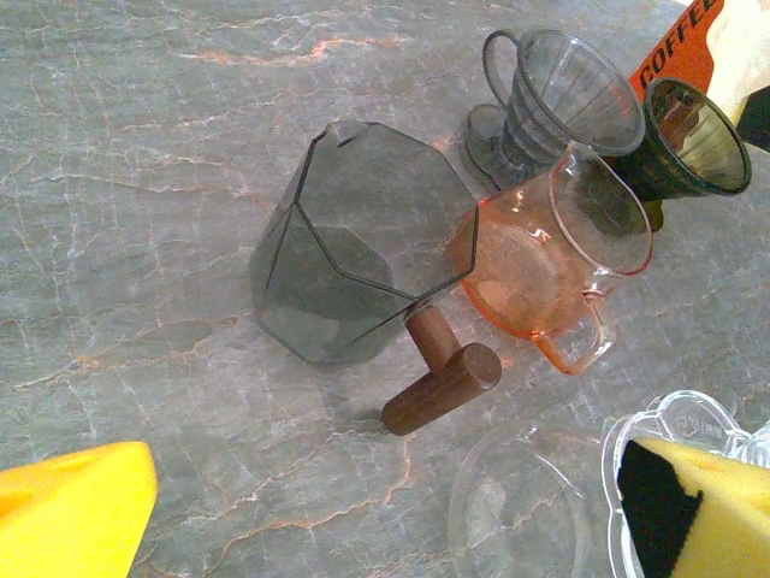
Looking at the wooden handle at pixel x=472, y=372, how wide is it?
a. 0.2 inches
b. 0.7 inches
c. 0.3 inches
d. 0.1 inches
b
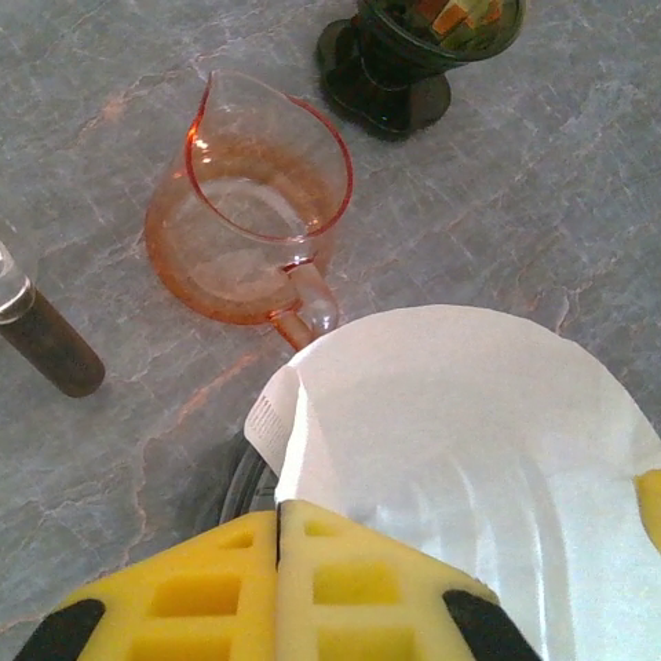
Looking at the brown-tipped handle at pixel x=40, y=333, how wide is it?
0.8 inches
